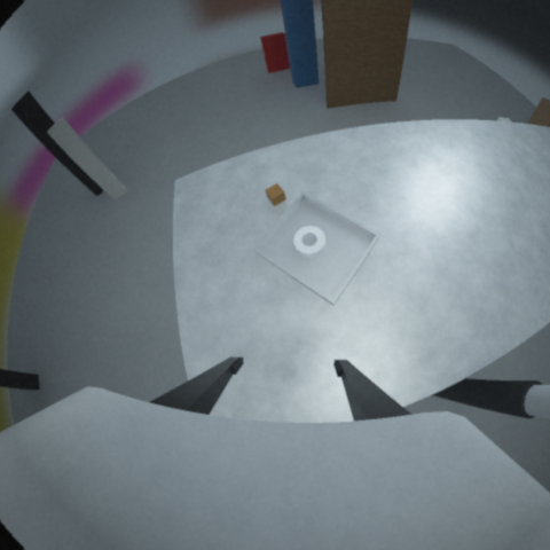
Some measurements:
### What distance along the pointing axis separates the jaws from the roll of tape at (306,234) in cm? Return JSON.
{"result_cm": 37.0}

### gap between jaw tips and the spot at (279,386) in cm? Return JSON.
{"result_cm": 33.1}

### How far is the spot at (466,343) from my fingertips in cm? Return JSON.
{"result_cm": 44.6}

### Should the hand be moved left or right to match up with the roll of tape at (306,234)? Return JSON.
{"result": "right"}

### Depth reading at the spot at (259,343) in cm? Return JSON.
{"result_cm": 45.7}

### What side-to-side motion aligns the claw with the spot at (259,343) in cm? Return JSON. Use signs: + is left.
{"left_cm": 7.9}

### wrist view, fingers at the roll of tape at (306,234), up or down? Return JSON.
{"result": "up"}

